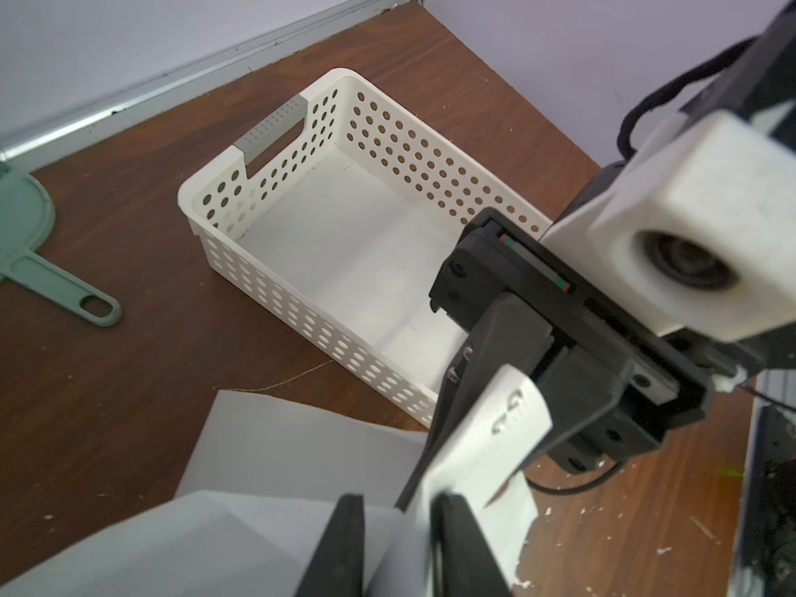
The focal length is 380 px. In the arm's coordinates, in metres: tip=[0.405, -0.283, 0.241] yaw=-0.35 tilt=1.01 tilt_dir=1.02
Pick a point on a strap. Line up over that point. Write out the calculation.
Strap: at (498, 418)
Spot straight below the gripper: (311, 511)
Offset right in the image ≈ 0.020 m
Offset up in the image ≈ 0.018 m
Image right, in the arm's axes = (cos(yaw), sin(yaw)) = (cos(-0.35), sin(-0.35)) = (0.939, -0.343)
Image up, in the arm's axes = (-sin(yaw), cos(yaw)) = (0.343, 0.939)
Move = offset right × image right + offset up × image up = 0.020 × (0.939, -0.343) + 0.018 × (0.343, 0.939) = (0.025, 0.010) m
Goal = tip + move = (0.405, -0.283) + (0.025, 0.010) = (0.430, -0.273) m
Length of the move = √(0.025² + 0.010²) = 0.027 m
Already lined up (within 0.02 m)? 0.027 ≥ 0.02, so no
